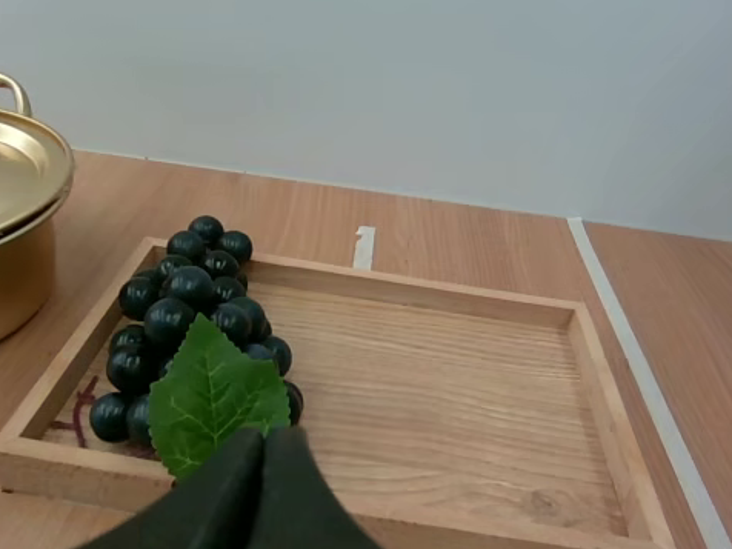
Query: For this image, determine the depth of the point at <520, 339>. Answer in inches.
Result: 13.3
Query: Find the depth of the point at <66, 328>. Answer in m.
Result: 0.309
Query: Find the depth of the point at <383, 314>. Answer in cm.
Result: 34.0
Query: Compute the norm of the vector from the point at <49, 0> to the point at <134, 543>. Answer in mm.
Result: 466
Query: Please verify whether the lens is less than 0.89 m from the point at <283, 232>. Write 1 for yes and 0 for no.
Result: 1
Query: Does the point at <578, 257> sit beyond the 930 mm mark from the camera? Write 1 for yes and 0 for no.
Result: 0
